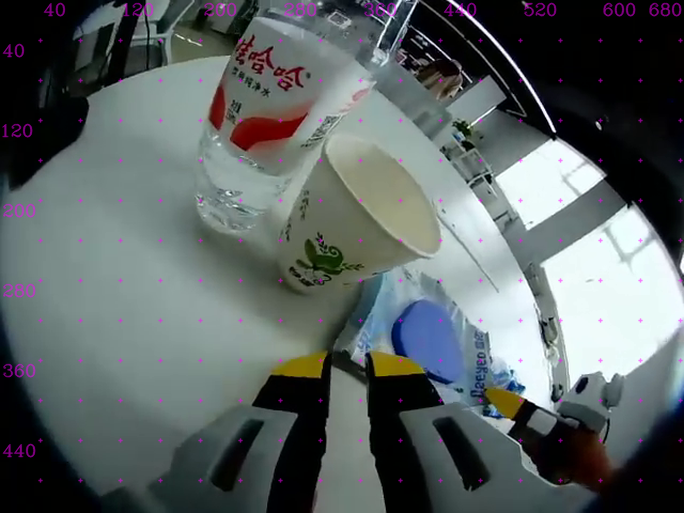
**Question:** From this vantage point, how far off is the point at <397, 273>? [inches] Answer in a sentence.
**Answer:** The z-distance from the camera to the point at <397, 273> is 7.9 in.

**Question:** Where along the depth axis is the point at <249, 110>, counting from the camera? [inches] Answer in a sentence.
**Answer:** The point at <249, 110> appears at a camera distance of 2.4 in.

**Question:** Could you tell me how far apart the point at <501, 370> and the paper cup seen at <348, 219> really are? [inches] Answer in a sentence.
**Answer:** The vector from the point at <501, 370> to the paper cup seen at <348, 219> has a length of 12.6 in.

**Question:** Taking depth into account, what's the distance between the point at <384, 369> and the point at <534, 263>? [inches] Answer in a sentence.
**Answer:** Measured point to point, the point at <384, 369> and the point at <534, 263> are 122.4 in apart.

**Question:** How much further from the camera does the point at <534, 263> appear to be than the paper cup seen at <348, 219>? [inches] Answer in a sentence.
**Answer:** The difference in camera distance, the point at <534, 263> minus the paper cup seen at <348, 219>, is 80.8 in.

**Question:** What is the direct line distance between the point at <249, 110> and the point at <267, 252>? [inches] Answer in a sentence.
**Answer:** Measured point to point, the point at <249, 110> and the point at <267, 252> are 3.6 in apart.

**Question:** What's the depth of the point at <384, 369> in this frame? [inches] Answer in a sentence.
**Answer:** Measured from the camera, the point at <384, 369> is 3.4 in away.

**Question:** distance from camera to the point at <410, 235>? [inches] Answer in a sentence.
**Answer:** Along the camera's viewing axis, the point at <410, 235> is 4.5 in out.

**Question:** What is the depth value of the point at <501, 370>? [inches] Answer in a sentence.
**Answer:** The depth of the point at <501, 370> is 9.3 in.

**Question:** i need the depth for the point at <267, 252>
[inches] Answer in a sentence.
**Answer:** The camera's distance to the point at <267, 252> comes out to 5.3 in.

